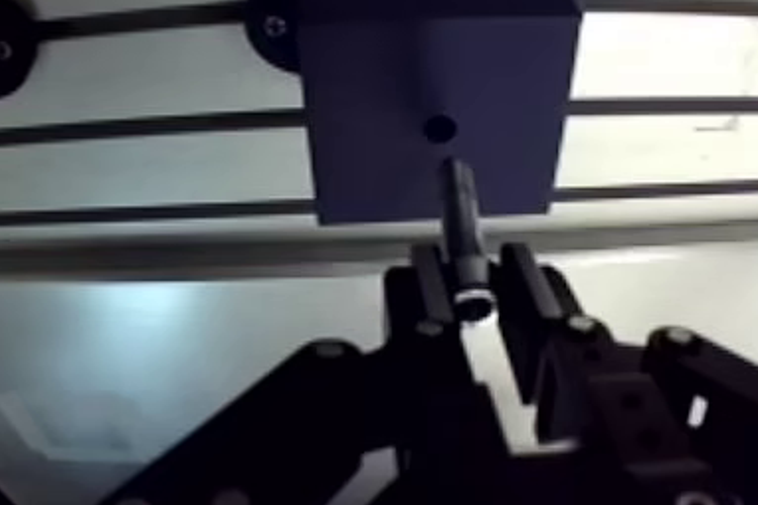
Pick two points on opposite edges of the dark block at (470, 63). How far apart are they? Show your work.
Real size: about 7.3 cm
Edge pixels: (302, 69), (573, 60)
Size in the image = sqrt((573 - 302)^2 + (69 - 60)^2) = 271 px
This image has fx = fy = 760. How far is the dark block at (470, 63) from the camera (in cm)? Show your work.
Distance from the camera = focal length * real size / size in the image = 760 * 7.3 / 271 = 20.5 cm
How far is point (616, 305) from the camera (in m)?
0.372
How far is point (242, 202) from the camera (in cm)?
33.2
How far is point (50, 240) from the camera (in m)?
0.352
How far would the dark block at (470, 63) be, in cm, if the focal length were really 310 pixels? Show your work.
Distance from the camera = focal length * real size / size in the image = 310 * 7.3 / 271 = 8.4 cm
